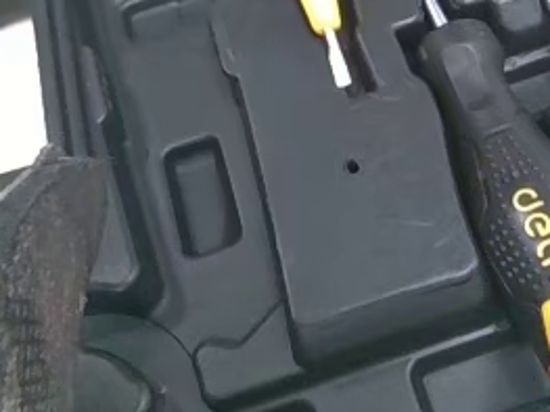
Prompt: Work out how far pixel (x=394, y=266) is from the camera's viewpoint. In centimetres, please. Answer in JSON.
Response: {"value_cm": 16.7}

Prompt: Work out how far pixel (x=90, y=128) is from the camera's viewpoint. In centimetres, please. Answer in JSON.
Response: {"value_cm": 19.4}

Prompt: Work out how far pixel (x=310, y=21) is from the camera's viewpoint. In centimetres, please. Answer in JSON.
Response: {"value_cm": 19.6}

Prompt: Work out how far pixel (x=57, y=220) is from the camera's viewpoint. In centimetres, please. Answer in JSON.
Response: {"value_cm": 8.7}

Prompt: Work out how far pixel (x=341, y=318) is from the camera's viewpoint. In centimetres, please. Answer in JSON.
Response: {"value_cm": 16.5}

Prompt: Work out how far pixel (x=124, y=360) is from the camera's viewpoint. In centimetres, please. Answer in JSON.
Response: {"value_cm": 17.4}

